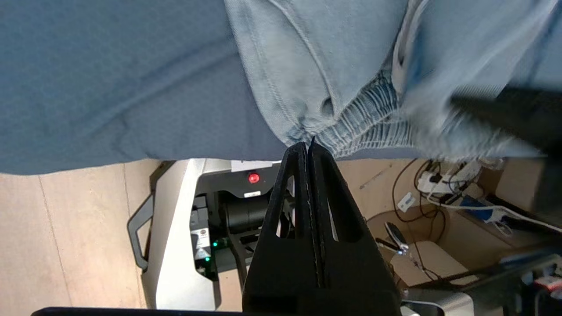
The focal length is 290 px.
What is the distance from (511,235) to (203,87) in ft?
5.044

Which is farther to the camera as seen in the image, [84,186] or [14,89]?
[84,186]

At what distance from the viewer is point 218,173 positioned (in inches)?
25.64

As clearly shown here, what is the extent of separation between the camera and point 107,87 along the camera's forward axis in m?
0.225

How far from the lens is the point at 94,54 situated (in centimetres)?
21.3

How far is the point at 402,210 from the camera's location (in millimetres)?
1333

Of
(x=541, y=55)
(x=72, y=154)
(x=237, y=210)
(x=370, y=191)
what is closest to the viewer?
(x=72, y=154)

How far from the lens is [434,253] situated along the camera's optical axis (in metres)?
1.322

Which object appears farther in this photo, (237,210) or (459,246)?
(459,246)

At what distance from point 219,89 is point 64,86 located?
11.9 centimetres

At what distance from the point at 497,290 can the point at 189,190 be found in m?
0.589

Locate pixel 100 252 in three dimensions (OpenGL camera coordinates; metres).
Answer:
(-0.584, -0.286, -0.905)

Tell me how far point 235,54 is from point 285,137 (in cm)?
9.9

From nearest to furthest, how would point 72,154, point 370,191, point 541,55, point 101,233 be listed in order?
point 72,154, point 541,55, point 101,233, point 370,191

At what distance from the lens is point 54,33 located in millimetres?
200

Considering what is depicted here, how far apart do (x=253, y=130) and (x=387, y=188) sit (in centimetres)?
109.4

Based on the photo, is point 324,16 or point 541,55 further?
point 541,55

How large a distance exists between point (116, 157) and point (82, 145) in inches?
1.67

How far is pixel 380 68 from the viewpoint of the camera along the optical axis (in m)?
0.292

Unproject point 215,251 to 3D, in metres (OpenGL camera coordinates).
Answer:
(-0.190, -0.252, -0.808)

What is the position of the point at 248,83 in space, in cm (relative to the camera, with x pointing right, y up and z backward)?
(-3.3, 7.5, -27.1)

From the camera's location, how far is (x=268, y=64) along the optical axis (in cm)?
26.4

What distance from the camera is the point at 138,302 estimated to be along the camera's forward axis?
1010 mm
